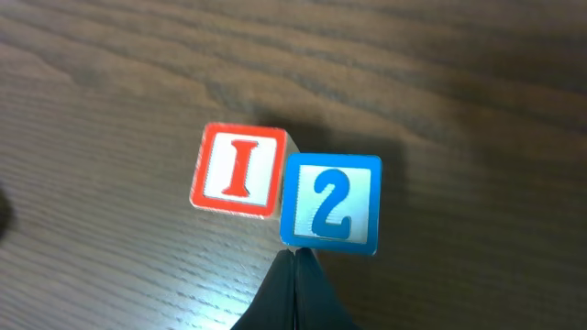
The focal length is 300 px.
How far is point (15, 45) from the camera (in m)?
0.174
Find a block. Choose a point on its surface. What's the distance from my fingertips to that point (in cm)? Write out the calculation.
Where the fingertips would meet: at (290, 273), depth: about 9.5 cm
Block: at (333, 181), depth: about 9.2 cm
Ahead = object depth - fingertip depth = 9.2 - 9.5 = -0.3 cm
Right of the fingertips: about 1.3 cm
Down from the fingertips: about -2.9 cm
Straight-line distance = sqrt(ahead^2 + right^2 + down^2) = sqrt((-0.3)^2 + 1.3^2 + (-2.9)^2) = 3.2 cm
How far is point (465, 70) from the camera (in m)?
0.123
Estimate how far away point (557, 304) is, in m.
0.100
